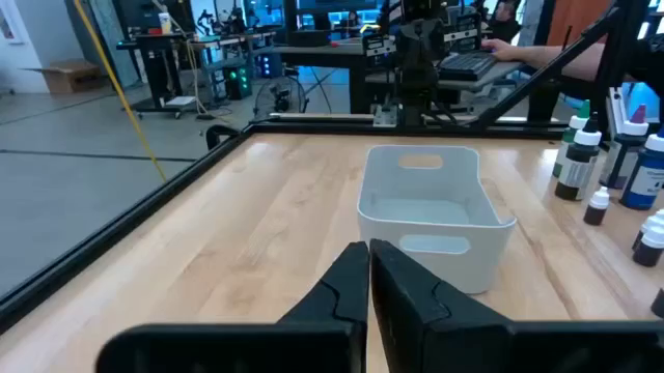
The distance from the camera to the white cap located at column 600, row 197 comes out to 408 mm.
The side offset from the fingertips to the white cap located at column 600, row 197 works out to 315 mm to the right.
